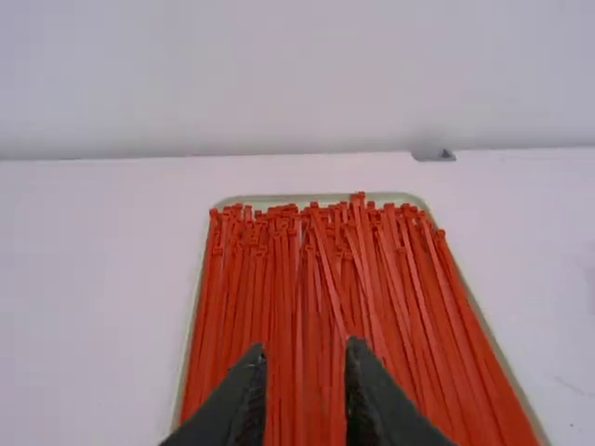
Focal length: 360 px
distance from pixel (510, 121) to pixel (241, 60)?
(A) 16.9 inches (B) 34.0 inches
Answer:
A
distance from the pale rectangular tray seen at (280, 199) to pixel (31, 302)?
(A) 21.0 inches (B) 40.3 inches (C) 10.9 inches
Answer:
C
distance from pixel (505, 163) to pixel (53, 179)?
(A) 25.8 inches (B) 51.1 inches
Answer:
A
